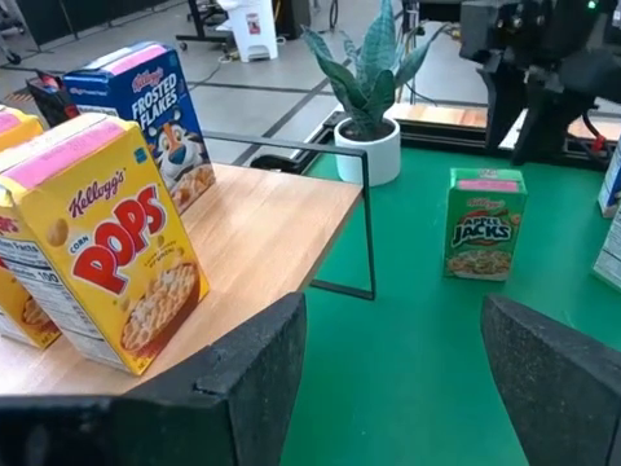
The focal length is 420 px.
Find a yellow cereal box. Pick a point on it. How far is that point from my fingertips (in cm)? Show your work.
Where the fingertips would meet: pixel (395, 310), depth ~ 11.0 cm
Yellow cereal box: pixel (64, 199), depth ~ 18.3 cm
Ahead = object depth - fingertip depth = 18.3 - 11.0 = 7.3 cm
Right of the fingertips ~ -13.9 cm
Down from the fingertips ~ -3.6 cm
Straight-line distance = sqrt(ahead**2 + right**2 + down**2) = sqrt(7.3**2 + (-13.9)**2 + (-3.6)**2) = 16.1 cm
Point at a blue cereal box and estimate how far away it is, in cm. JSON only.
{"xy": [127, 86], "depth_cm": 28.6}
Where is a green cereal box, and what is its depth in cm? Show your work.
Location: (487, 193)
Edges: (446, 221), (520, 226)
Size in pixels = sqrt((520 - 446)**2 + (226 - 221)**2) = 74 px
Real size ~ 7.3 cm
Depth = focal length * real size / size in pixels = 420 * 7.3 / 74 = 41.4 cm
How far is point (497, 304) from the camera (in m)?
0.097
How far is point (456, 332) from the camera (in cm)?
42.4
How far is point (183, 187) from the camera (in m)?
0.354
